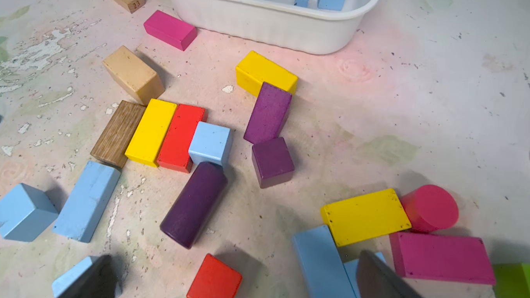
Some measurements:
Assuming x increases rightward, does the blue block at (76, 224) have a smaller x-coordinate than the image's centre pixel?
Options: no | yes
yes
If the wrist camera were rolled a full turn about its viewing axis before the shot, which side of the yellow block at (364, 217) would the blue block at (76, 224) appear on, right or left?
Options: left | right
left
